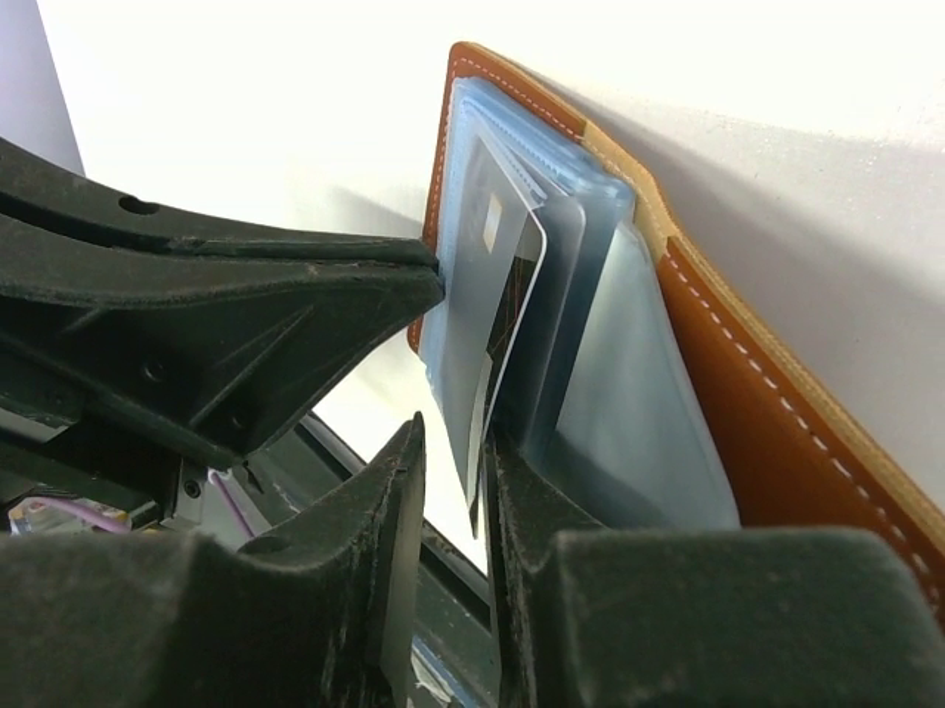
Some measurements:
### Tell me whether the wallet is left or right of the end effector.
Right.

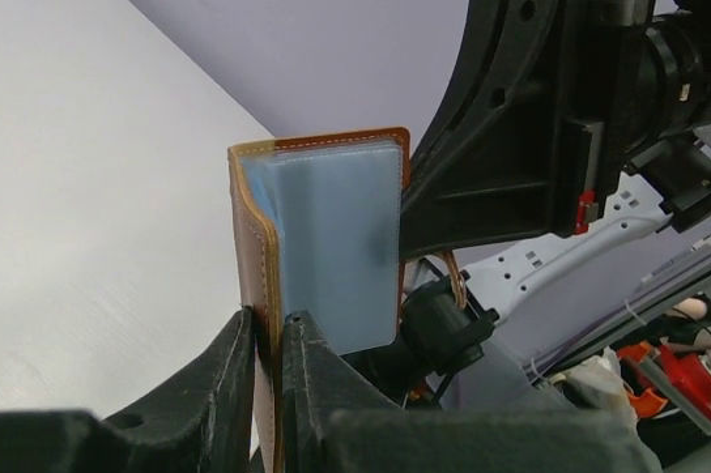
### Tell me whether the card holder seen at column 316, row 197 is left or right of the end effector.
Right.

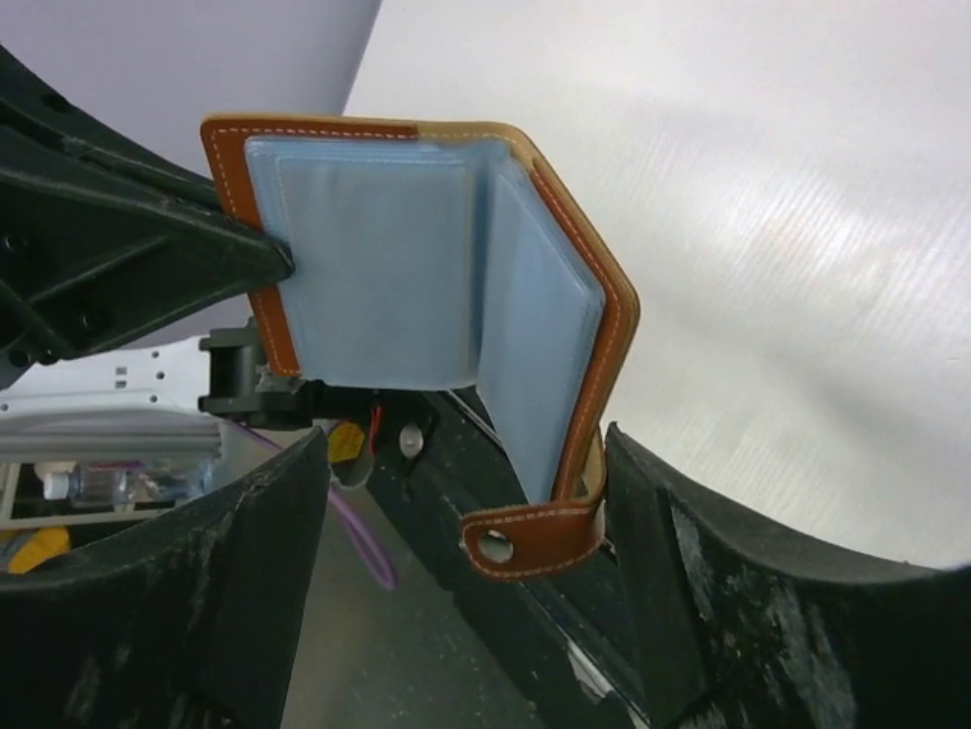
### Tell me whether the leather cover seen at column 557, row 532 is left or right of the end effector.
Right.

